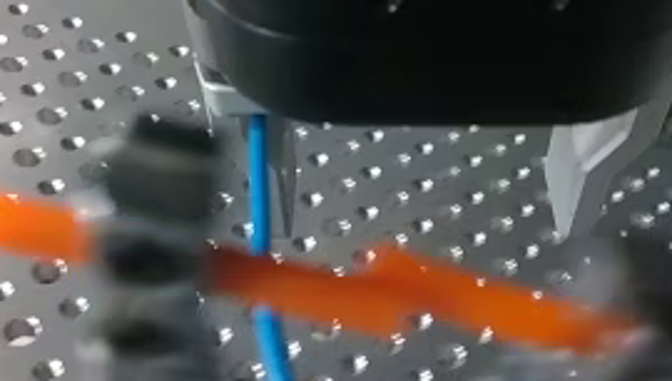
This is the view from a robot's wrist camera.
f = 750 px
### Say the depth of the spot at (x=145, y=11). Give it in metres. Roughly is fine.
Approximately 0.31 metres.

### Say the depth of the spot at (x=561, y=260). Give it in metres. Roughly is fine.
Approximately 0.27 metres.

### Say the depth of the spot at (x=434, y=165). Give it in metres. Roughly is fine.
Approximately 0.29 metres.

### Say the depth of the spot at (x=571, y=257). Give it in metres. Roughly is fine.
Approximately 0.27 metres.

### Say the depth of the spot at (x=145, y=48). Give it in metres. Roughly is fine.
Approximately 0.29 metres.

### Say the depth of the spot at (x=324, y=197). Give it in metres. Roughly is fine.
Approximately 0.26 metres.

